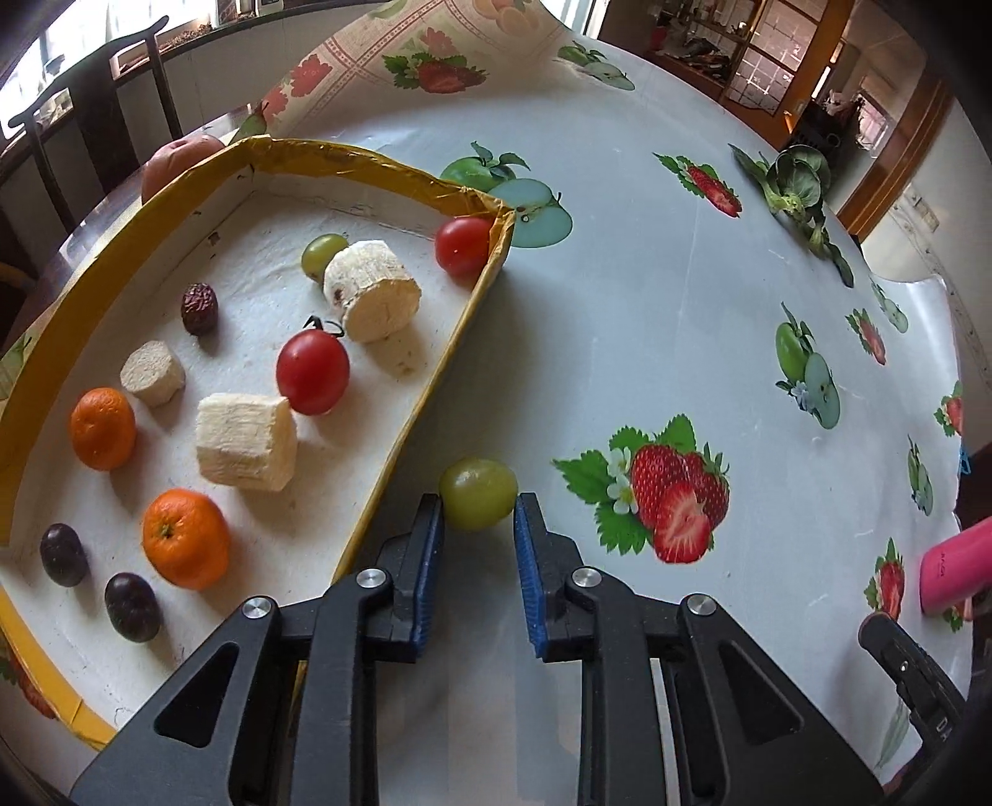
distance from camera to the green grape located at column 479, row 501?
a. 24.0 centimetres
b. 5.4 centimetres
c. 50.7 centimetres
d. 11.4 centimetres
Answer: d
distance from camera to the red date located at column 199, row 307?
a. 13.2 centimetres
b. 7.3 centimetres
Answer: a
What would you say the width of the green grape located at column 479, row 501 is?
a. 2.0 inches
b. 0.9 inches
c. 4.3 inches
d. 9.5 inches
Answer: b
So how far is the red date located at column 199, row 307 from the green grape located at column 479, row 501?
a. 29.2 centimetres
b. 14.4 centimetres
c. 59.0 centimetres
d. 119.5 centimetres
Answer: b
